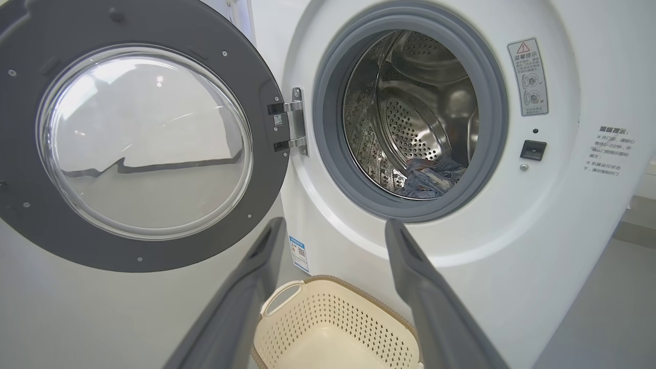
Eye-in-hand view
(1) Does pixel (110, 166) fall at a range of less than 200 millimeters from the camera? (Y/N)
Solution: N
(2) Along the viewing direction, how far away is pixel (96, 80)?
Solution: about 294 millimeters
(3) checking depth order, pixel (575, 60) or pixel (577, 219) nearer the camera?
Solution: pixel (575, 60)
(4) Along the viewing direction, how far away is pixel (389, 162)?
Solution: about 688 millimeters
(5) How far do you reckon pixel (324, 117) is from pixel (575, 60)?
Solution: about 345 millimeters
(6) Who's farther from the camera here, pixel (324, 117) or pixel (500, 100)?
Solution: pixel (324, 117)
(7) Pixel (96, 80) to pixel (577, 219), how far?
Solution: about 573 millimeters
